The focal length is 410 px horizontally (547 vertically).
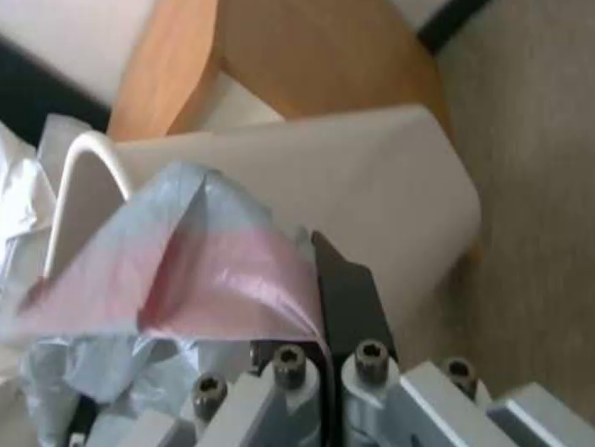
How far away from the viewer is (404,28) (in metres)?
0.711

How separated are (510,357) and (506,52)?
35.5 cm

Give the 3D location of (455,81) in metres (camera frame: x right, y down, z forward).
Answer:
(0.273, -0.185, 0.720)

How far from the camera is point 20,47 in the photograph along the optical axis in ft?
2.395

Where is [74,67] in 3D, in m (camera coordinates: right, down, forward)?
(-0.428, -0.225, 0.766)

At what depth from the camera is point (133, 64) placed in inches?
26.68

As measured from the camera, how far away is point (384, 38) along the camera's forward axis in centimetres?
63.4

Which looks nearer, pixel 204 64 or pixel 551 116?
pixel 204 64

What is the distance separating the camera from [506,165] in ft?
2.010

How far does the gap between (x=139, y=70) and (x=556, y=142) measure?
1.971ft

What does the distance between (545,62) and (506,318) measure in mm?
285

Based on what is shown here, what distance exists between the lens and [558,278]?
0.526 metres

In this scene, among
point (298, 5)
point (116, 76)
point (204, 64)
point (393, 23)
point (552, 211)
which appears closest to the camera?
point (204, 64)

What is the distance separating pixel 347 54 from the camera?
53.1 cm

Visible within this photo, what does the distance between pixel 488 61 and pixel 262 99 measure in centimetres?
46.0

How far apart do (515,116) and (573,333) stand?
0.248 meters

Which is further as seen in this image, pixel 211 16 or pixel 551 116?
pixel 551 116

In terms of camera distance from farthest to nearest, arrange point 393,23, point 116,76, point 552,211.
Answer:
point 116,76 > point 393,23 > point 552,211

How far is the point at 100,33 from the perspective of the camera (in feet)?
2.372

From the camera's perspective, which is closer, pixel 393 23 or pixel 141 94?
pixel 141 94

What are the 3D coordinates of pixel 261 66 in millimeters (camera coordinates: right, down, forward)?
(-35, -114, 396)

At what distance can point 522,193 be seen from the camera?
0.584 meters

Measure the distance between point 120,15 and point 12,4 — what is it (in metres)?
0.182
